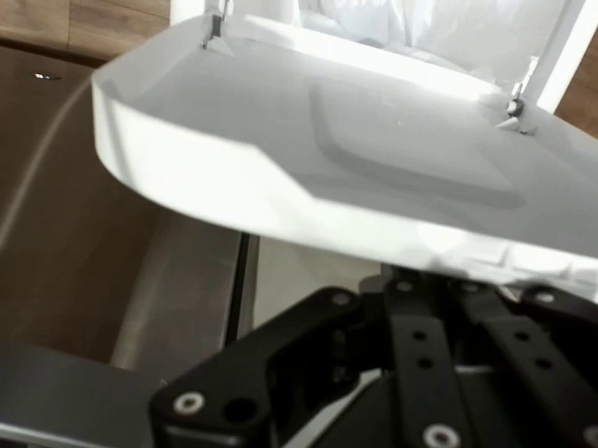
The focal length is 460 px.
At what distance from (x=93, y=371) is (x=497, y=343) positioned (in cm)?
15.1

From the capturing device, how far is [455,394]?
0.251 feet

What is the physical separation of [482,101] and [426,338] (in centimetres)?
35.3

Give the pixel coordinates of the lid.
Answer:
(408,142)

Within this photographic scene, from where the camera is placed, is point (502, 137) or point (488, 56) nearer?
point (502, 137)

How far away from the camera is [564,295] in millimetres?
116

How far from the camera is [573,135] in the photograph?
30.1 cm

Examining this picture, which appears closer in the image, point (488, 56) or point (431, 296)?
point (431, 296)

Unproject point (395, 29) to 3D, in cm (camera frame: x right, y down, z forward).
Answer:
(12.1, -24.3, 56.4)

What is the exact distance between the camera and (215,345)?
280mm

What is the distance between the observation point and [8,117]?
21.64 inches

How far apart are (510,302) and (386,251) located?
36 mm

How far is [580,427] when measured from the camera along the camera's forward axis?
0.07 meters

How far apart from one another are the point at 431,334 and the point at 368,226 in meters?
0.04

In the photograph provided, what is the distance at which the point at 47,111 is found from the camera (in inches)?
23.16

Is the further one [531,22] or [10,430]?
[531,22]

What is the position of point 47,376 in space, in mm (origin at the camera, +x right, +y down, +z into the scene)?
(-91, 55, 172)

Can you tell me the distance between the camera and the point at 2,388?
0.16 metres
